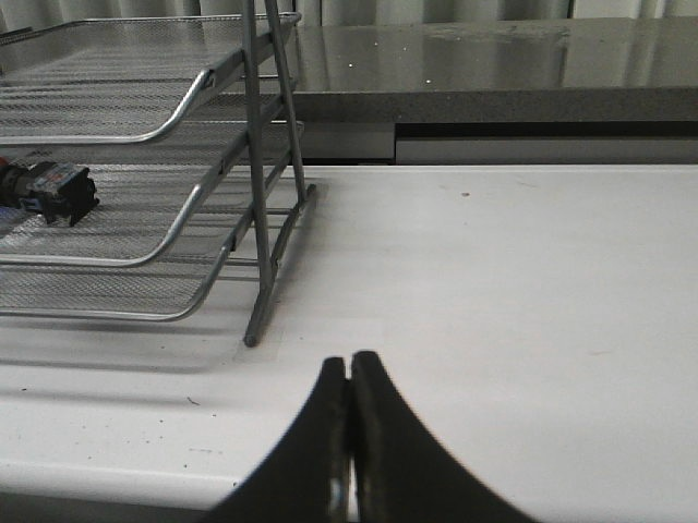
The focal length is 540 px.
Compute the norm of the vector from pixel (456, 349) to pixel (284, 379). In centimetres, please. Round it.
roughly 12 cm
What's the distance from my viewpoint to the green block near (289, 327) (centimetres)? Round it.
The camera can't see the green block from here.
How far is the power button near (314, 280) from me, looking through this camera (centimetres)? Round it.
I'd need a view that shows the power button, and this one doesn't.
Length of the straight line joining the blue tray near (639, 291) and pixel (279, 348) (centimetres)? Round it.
No blue tray in view, so I can't say.
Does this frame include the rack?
yes
